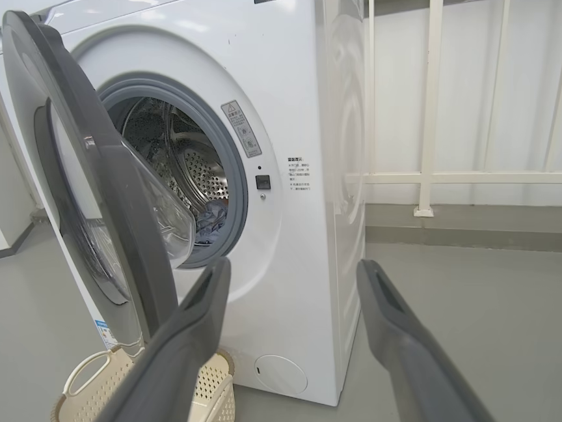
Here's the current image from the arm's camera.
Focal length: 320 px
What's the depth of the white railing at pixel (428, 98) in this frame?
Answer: ~94.9 centimetres
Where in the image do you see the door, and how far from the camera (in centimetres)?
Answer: (129, 242), 24.6 centimetres
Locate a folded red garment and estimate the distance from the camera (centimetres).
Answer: Not found
